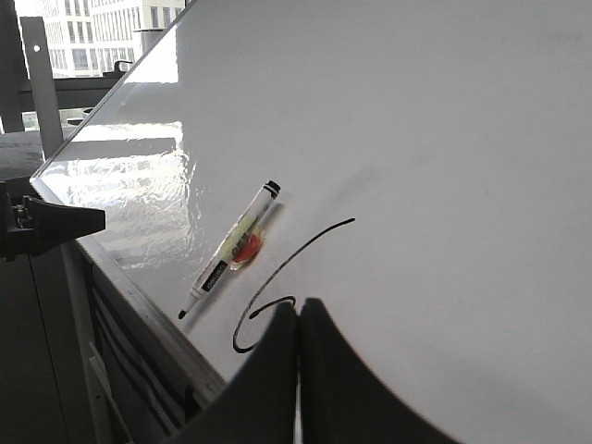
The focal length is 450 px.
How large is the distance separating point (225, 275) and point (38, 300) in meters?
0.85

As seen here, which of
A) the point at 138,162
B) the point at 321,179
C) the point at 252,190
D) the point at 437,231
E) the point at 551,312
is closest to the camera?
the point at 551,312

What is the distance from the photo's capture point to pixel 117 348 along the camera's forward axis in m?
0.64

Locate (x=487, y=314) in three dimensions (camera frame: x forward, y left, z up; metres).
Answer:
(0.253, -0.104, -0.056)

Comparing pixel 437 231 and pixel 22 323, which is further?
pixel 22 323

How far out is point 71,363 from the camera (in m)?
1.15

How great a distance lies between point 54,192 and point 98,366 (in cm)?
47.0

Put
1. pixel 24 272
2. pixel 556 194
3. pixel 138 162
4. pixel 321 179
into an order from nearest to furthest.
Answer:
1. pixel 556 194
2. pixel 321 179
3. pixel 138 162
4. pixel 24 272

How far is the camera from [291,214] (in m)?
0.40

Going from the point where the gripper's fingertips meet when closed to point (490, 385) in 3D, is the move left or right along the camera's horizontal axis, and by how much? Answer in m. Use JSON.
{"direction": "right", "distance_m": 0.097}

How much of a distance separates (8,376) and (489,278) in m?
1.18

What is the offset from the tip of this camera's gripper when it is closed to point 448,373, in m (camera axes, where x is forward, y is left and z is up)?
(0.130, -0.080, -0.055)

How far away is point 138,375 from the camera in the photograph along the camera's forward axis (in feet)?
1.82

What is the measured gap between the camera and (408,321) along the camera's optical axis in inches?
10.89

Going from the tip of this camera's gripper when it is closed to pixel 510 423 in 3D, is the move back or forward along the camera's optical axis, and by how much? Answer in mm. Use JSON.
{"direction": "forward", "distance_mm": 102}

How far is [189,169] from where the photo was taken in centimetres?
55.6

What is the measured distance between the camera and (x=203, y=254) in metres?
0.44

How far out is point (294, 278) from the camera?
35.0cm

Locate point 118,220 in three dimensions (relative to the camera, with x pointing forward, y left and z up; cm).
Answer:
(58.4, 23.2, -1.0)

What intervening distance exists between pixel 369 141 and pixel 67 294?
0.95 m

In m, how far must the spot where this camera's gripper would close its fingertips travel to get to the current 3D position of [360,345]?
0.18

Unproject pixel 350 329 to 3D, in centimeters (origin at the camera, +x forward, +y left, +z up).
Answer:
(29.7, -3.3, -7.7)

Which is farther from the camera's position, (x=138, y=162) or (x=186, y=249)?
(x=138, y=162)

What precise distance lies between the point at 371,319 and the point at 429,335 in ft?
0.13

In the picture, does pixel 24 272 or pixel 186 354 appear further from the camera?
pixel 24 272

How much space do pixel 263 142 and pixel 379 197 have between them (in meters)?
0.19

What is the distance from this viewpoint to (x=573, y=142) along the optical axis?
0.931ft
